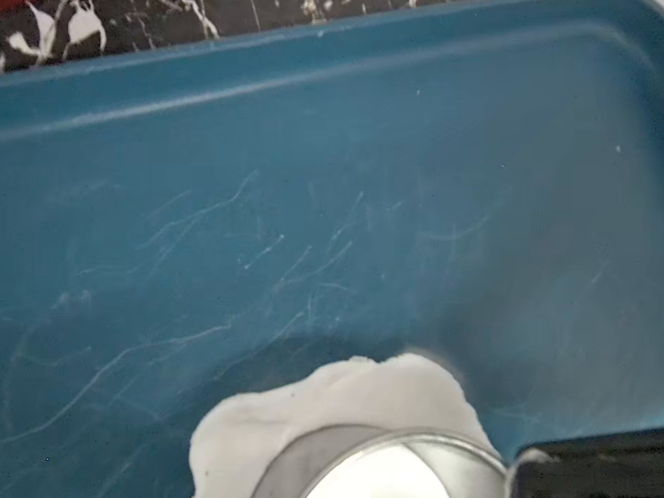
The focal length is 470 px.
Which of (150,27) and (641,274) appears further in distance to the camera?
(641,274)

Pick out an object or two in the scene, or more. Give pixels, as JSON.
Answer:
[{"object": "metal ring", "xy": [483, 492]}]

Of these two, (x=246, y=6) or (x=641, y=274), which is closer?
(x=246, y=6)

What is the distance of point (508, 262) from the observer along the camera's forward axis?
0.160 meters

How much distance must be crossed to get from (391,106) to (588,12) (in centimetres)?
8.5

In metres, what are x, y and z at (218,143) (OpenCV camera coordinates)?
(-0.032, -0.027, 0.130)

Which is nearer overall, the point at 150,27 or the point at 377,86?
the point at 150,27

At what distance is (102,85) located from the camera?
0.115 m

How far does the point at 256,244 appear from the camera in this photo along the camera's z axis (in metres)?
0.128

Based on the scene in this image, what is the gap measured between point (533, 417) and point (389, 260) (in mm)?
64

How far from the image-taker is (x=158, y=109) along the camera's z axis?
12.5cm

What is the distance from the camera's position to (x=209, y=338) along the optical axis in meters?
0.118

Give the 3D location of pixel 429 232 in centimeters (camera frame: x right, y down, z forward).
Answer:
(2.8, -0.4, 15.0)

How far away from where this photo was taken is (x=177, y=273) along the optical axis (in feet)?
0.387

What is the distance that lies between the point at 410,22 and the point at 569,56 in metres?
0.069

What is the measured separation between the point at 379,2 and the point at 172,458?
14.3 cm

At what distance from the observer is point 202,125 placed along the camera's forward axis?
0.129 metres

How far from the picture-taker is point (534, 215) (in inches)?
6.60
